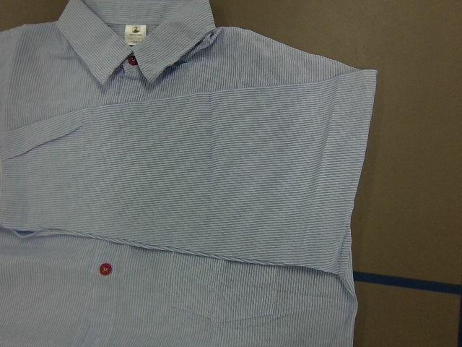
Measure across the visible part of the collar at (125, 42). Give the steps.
Real span ≈ 15.6 cm
Edge pixels: (68, 42), (198, 42)
Span in pixels = 198 - 68 = 130 px
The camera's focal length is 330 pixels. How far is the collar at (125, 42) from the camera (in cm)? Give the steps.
Distance = focal length * real span / span in pixels = 330 * 15.6 / 130 = 39.6 cm
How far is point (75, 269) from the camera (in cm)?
36.9
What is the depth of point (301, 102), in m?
0.374
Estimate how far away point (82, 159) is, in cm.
38.4
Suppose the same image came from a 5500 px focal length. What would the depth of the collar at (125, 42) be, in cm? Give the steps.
Distance = focal length * real span / span in pixels = 5500 * 15.6 / 130 = 660.0 cm
